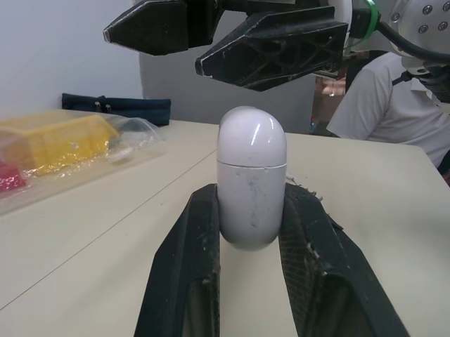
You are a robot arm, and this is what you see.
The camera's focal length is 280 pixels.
(1) Compare the depth of the case at column 252, row 175 and the white shirt at column 380, row 106; which is closer to the camera?
Solution: case
(2) What gripper opening do I need for the case at column 252, row 175? I need it in centimeters. Just the number.
Solution: 2.0
(3) Actual length of the case at column 252, row 175, please. I need it in centimeters. Just the number.
Solution: 4.4
